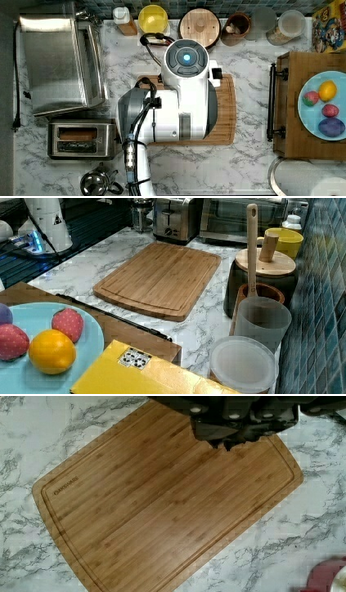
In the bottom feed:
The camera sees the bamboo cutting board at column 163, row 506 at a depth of 436 millimeters.
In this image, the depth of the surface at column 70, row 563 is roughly 427 millimeters.
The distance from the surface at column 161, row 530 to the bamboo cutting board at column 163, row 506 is 41 millimeters.
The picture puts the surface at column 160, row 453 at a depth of 455 millimeters.
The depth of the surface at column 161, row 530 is 429 millimeters.
